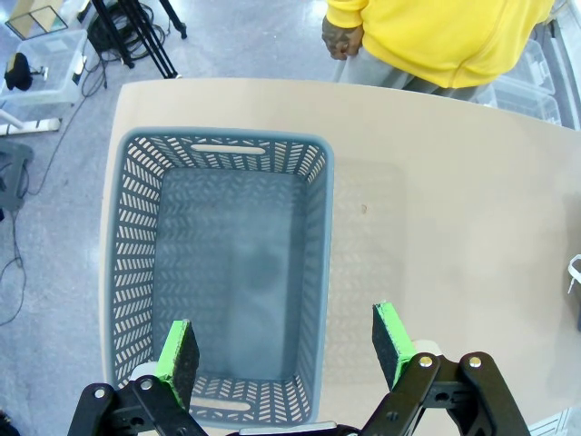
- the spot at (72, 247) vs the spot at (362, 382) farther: The spot at (72, 247).
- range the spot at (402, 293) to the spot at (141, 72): 150.1 cm.
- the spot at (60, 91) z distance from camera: 118.7 cm.
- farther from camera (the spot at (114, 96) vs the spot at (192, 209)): The spot at (114, 96).
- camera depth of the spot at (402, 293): 43.4 cm.
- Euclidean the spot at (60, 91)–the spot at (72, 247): 74.0 cm.
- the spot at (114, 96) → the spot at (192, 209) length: 128.4 cm.
